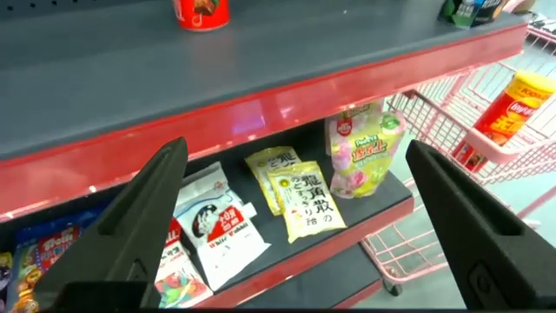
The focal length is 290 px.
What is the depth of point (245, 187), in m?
0.699
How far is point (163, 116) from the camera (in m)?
0.235
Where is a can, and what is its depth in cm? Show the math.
Location: (201, 14)
Edges: (176, 15), (228, 15)
Size in the image = 228 − 176 = 52 px
Physical size ≈ 6.4 cm
Depth = focal length × physical size / size in the image = 290 × 6.4 / 52 = 35.7 cm
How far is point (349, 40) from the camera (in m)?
0.326
